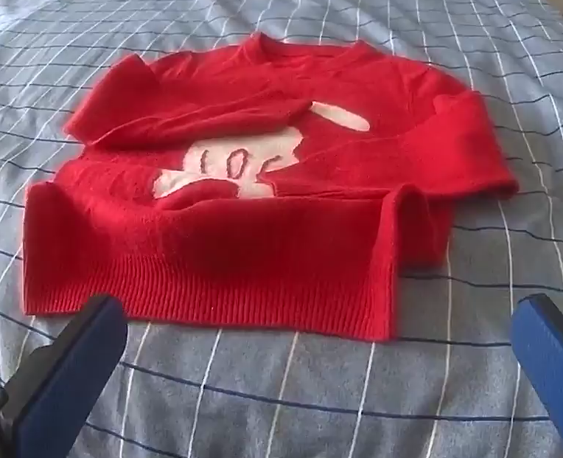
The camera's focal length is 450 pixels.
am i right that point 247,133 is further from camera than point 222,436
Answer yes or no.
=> Yes.
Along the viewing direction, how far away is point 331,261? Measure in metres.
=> 0.309 m.
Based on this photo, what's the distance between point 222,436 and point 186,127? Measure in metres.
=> 0.279 m.
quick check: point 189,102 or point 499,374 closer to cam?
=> Point 499,374.
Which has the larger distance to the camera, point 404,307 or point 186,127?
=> Point 186,127.
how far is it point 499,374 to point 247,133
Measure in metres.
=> 0.307 m.
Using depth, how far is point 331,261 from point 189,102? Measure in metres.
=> 0.269 m.
